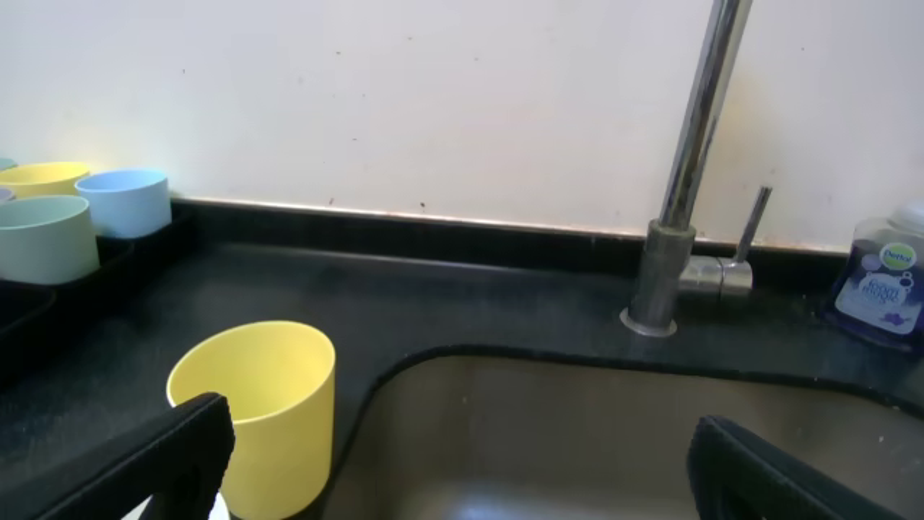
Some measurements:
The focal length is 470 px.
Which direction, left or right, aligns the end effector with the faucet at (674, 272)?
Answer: Hmm, right.
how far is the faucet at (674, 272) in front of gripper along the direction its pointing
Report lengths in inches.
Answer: Still 10.5 inches.
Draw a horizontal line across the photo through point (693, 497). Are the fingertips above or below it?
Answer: In the photo, the fingertips are above point (693, 497).
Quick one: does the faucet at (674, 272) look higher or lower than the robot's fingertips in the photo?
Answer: In the photo, the faucet at (674, 272) appears higher than the robot's fingertips.
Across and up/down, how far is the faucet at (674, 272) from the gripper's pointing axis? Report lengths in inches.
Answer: It's 6.7 inches to the right and 4.3 inches down in the gripper's frame.
